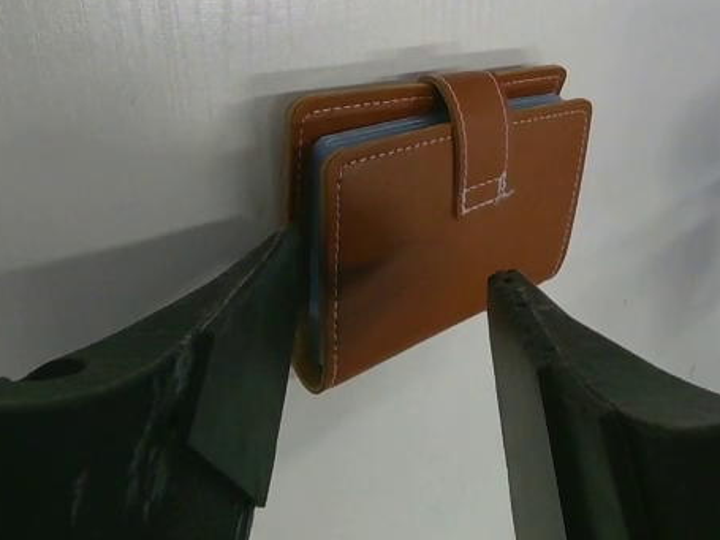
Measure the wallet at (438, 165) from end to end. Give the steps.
Real span: about 7.5 cm
Opposite edges: (433, 75), (448, 326)
Apparent span = sqrt((448 - 433)^2 + (326 - 75)^2) = 251 px
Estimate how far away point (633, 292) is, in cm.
30.8
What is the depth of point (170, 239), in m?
0.140
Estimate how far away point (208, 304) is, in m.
0.107
